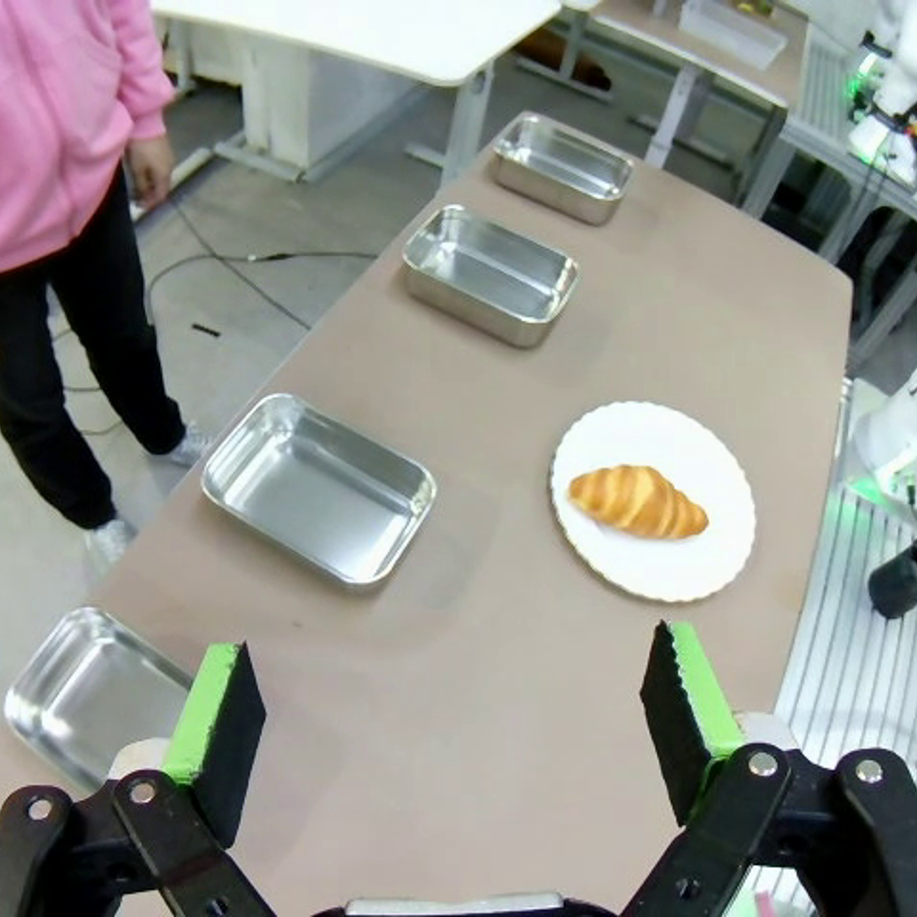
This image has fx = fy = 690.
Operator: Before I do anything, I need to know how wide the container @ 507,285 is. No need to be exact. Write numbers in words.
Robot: eight inches
